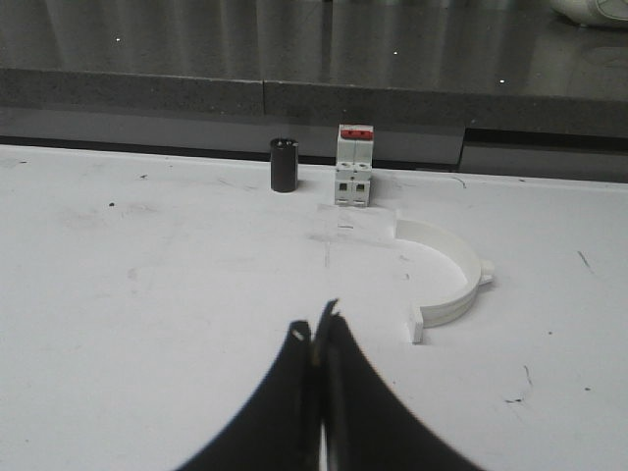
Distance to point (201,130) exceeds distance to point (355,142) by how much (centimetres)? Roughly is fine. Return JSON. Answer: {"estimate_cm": 10}
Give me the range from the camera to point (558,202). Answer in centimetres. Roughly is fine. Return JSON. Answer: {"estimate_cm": 51}
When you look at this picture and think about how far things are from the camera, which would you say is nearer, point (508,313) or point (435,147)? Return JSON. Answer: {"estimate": "point (508,313)"}
